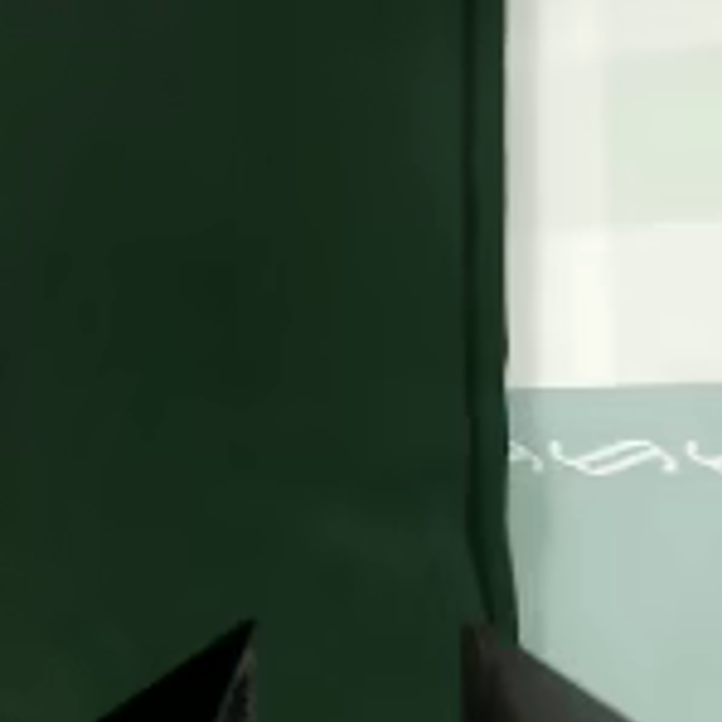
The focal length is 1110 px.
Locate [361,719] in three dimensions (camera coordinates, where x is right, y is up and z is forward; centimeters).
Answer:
(0.0, -10.0, 30.5)

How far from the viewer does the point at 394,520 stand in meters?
0.299

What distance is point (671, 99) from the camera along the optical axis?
0.276m

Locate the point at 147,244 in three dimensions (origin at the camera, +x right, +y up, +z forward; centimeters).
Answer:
(-6.0, 3.2, 31.3)

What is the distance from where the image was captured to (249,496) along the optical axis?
308 mm

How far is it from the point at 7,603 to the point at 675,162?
228 millimetres

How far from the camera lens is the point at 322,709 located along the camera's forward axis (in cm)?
30.7

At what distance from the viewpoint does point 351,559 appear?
0.302m

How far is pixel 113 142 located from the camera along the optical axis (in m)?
0.313

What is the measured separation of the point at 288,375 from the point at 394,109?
0.247 ft

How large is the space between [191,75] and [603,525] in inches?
6.46

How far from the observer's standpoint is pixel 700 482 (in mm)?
286

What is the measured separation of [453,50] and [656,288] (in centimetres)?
7.9

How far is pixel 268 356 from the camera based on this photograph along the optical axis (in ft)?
0.999

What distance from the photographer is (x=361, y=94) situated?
0.291m

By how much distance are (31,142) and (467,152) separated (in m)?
0.125

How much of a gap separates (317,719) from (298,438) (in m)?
0.080

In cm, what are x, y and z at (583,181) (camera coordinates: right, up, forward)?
(5.7, 4.5, 28.7)
